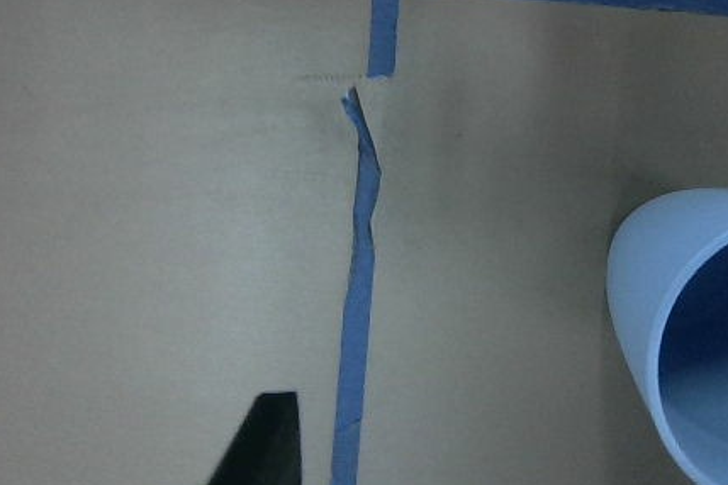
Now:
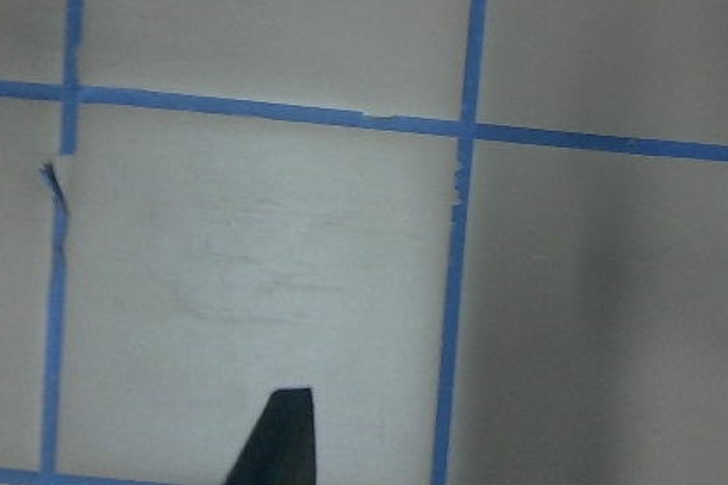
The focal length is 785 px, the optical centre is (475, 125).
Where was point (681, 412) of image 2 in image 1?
out of view
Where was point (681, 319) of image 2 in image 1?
out of view
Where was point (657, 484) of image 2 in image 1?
out of view
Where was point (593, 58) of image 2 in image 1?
out of view
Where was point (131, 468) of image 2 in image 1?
out of view
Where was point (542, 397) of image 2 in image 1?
out of view
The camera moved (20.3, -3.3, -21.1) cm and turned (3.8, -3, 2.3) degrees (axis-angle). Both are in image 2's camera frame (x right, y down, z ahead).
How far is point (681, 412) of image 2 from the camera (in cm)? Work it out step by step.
In image 1: out of view, so can't triangulate
Depth by eye ≈ 50.0 cm
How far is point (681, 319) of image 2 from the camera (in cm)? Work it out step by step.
In image 1: out of view, so can't triangulate
Depth by eye ≈ 50.0 cm
